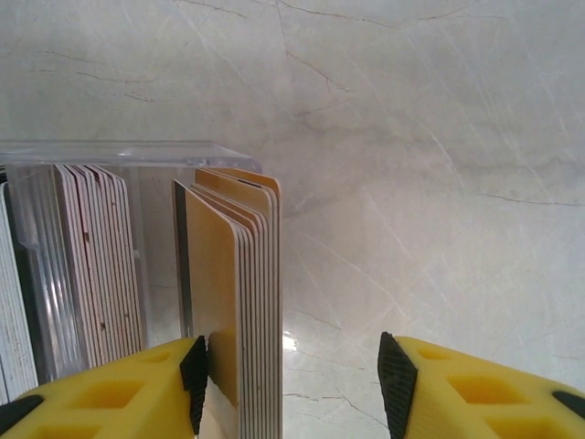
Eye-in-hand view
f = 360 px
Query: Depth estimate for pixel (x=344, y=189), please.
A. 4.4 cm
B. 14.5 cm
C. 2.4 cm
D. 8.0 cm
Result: B
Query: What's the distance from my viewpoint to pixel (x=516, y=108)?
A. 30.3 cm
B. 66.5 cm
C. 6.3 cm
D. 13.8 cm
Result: D
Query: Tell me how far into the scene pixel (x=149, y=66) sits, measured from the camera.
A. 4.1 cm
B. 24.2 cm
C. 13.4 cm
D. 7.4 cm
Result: C
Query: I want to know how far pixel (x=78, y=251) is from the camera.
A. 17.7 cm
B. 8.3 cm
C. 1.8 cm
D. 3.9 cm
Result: B
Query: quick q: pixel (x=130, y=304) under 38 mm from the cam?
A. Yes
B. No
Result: B
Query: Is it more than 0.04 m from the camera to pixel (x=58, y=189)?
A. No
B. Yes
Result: B
